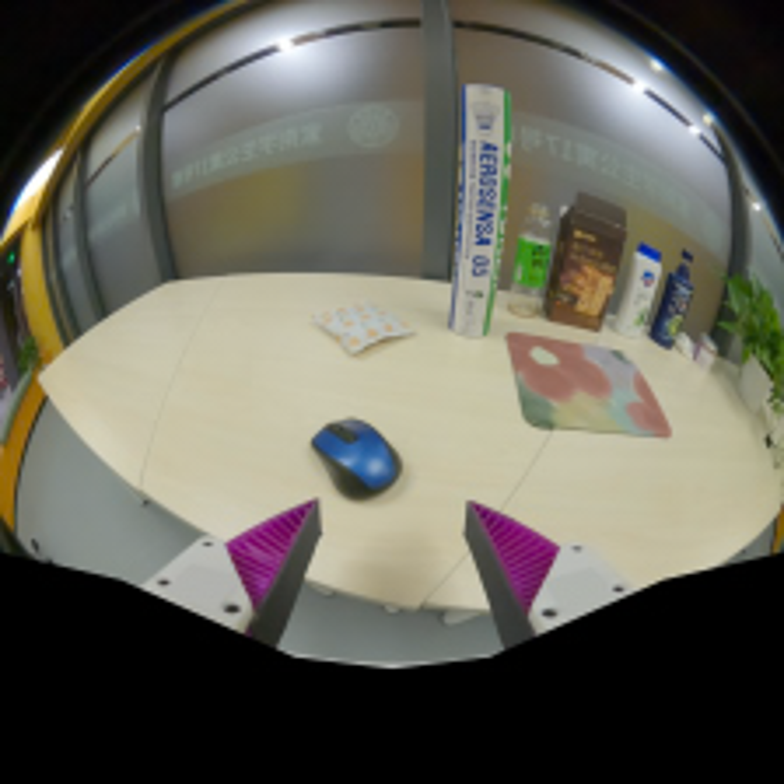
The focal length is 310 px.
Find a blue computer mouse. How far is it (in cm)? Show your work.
Position in the image: (355, 453)
Edge pixels: (334, 479), (378, 435)
Span in the image = √((378 - 334)² + (479 - 435)²) = 62 px
True span ≈ 5.4 cm
Distance from the camera = focal length × true span / span in the image = 310 × 5.4 / 62 = 27.0 cm
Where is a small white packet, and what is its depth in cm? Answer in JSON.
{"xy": [365, 330], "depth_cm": 41.9}
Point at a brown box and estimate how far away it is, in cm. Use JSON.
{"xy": [589, 260], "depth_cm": 41.0}
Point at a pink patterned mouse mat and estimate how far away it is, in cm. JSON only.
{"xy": [586, 383], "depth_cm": 36.8}
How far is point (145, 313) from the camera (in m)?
0.59
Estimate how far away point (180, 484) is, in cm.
24.9
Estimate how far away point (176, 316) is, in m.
0.55
